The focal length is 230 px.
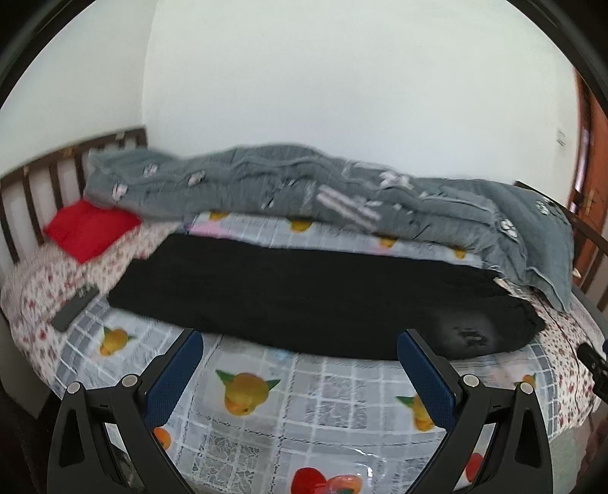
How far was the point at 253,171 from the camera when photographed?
0.646 meters

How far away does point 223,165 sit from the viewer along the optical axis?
2.149 ft

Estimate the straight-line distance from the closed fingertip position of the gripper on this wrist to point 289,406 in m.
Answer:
0.182

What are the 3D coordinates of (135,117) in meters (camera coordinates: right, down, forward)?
(-0.797, -0.709, 0.752)

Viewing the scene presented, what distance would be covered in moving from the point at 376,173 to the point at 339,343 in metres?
0.525

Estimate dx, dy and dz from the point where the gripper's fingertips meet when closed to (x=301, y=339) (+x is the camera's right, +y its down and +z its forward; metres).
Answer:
(0.002, 0.074, 0.195)

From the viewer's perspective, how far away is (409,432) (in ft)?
0.698

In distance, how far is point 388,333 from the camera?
13.21 inches

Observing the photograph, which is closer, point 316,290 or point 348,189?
point 316,290

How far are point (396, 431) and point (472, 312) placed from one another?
27.9 centimetres

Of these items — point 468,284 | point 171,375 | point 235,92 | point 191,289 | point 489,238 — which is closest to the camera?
point 171,375

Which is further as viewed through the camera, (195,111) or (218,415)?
(195,111)

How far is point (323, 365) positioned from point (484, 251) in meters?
0.609

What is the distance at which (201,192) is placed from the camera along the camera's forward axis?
652 millimetres

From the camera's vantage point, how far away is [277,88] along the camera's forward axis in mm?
698

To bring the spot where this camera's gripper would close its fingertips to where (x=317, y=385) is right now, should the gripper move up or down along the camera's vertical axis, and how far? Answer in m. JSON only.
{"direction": "down", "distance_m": 0.122}

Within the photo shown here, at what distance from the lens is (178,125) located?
0.819 m

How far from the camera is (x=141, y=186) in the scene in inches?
23.81

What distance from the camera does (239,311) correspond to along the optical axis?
0.357 metres

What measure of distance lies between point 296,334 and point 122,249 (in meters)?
0.538

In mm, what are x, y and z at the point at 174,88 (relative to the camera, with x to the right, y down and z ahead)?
(-564, -789, 717)

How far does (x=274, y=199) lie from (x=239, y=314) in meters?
0.386

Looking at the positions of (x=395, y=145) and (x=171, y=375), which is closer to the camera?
(x=171, y=375)

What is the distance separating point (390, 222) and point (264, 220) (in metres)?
0.340

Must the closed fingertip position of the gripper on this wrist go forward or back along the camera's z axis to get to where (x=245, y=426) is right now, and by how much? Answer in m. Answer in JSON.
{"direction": "forward", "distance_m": 0.091}

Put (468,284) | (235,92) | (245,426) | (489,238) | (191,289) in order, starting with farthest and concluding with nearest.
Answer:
(235,92) → (489,238) → (468,284) → (191,289) → (245,426)

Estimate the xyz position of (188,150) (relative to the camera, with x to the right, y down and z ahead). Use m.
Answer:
(-0.505, -0.511, 0.880)
